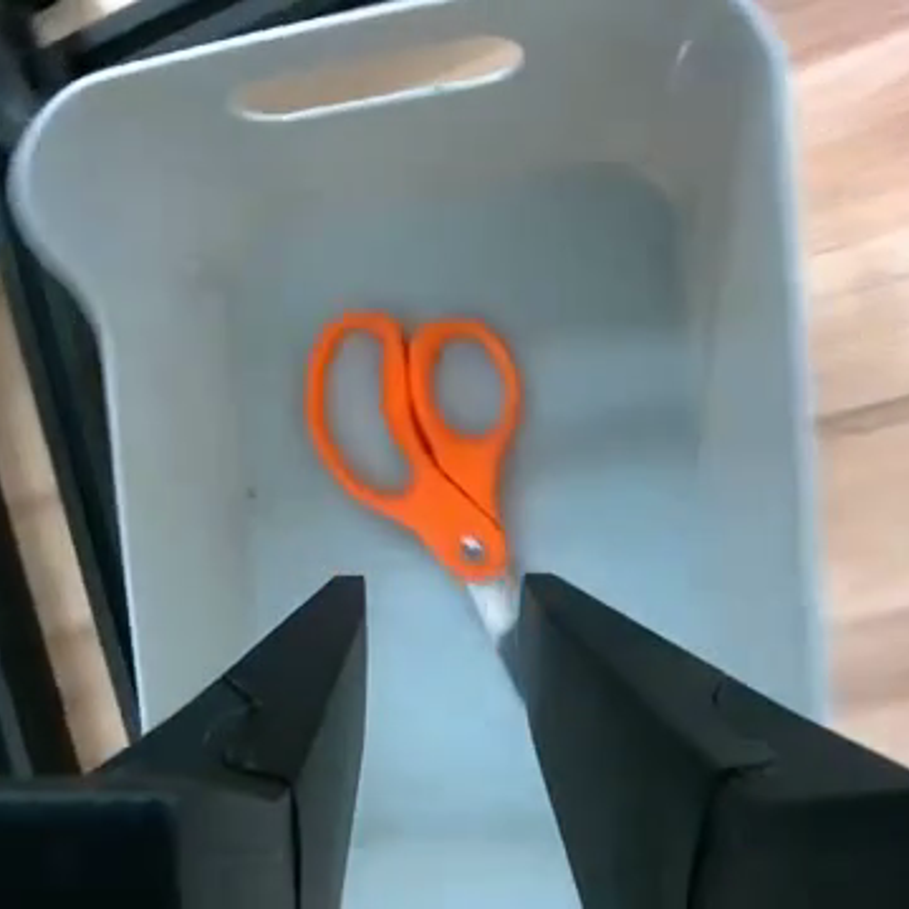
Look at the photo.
**Along the direction of approach, how far does the orange scissors @ (425,468) lie ahead of the tips? Tell me briefly.**
Approx. 10.8 cm.

**Are you pointing at the orange scissors @ (425,468) closely enough that the miss is under 1 cm? Write 1 for yes and 0 for no.**
0

